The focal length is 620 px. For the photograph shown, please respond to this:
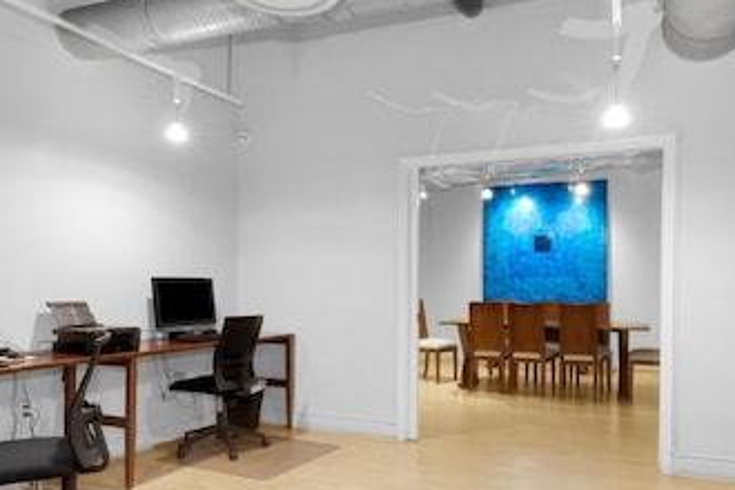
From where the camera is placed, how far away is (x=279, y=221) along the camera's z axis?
5515 millimetres

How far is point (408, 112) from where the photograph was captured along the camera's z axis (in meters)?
5.07

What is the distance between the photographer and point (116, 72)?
460 cm

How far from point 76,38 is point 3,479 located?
301cm

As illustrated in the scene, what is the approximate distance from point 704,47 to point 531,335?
351cm

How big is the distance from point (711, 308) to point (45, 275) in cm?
435

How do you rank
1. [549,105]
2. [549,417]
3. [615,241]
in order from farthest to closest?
[615,241], [549,417], [549,105]

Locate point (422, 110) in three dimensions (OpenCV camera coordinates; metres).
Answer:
(0.44, -1.06, 5.03)

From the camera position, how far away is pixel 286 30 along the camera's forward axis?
5540 millimetres

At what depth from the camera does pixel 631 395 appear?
6.61m

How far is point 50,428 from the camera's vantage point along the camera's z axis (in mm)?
4037

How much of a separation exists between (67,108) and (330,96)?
2.06 m

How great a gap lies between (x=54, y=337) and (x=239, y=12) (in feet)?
7.86

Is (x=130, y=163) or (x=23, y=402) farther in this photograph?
(x=130, y=163)

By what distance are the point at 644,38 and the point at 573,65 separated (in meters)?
0.49

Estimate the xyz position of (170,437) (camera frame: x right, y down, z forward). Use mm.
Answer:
(-1566, 1539, 4885)

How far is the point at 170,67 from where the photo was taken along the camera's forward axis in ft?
16.5

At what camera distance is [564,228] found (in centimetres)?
882

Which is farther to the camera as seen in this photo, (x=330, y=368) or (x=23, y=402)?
(x=330, y=368)

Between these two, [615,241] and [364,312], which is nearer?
[364,312]

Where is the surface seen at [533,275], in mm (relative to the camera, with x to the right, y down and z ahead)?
(2389, 452, 8941)

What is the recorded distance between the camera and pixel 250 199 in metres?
5.66

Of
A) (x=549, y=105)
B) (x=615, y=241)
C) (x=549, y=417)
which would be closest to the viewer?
(x=549, y=105)
